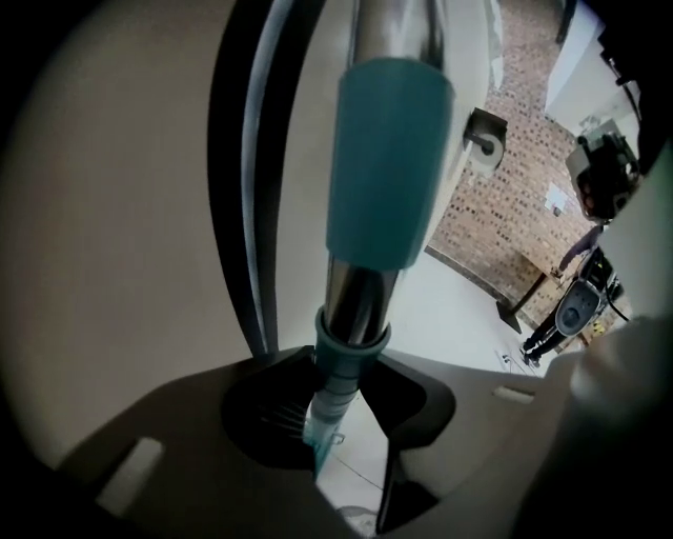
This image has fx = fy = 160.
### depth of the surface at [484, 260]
146.5 cm

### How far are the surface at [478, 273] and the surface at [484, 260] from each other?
16.3 cm

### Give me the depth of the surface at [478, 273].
152.5 cm

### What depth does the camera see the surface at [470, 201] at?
148.1 cm

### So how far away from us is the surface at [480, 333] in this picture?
106.6 cm

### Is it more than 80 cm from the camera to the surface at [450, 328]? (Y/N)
Y

